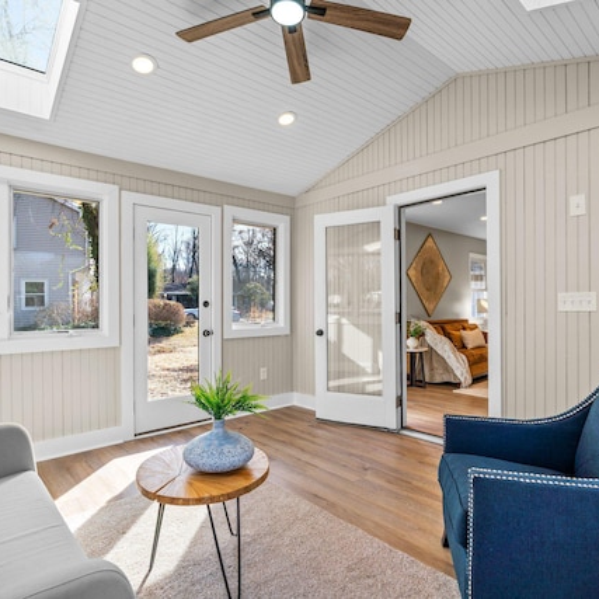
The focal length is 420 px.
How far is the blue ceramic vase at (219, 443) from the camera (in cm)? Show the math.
Edge pixels: (195, 471), (241, 433)
Actual size ≈ 24.5 cm
Apparent size = √((241 - 195)² + (471 - 433)²) = 60 px
Distance = focal length · actual size / apparent size = 420 · 24.5 / 60 = 171.5 cm
